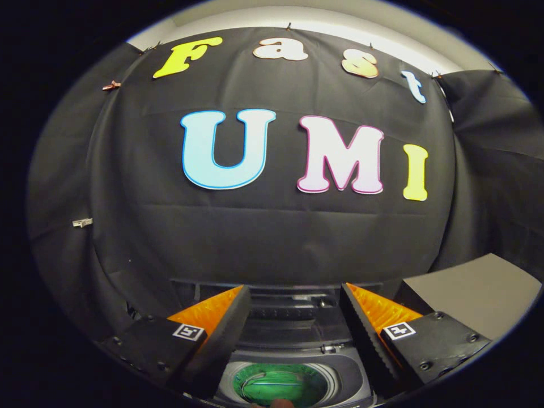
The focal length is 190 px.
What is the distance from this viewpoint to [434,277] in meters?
0.22

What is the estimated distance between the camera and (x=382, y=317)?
0.240 feet

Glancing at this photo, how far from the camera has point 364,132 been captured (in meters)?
0.61

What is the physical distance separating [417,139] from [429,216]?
1.510 ft

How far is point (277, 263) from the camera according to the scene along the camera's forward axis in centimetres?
63.5

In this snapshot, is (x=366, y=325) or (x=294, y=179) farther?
(x=294, y=179)

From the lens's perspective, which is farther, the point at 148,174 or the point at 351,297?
the point at 148,174

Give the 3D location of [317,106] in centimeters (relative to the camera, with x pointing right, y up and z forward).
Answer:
(15.0, 41.5, 57.9)

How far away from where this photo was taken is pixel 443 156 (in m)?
0.64

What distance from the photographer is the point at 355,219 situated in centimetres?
65.4

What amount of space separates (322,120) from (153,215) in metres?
0.71

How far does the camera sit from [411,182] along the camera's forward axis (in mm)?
668

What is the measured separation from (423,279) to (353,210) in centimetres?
44.5

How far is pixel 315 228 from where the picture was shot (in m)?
0.64

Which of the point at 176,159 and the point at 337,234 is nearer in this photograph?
the point at 176,159

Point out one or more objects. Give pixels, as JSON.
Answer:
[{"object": "washing machine", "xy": [293, 340]}]

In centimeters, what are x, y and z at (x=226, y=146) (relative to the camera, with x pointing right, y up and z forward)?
(-15.0, 21.3, 56.6)

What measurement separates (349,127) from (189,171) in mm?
597
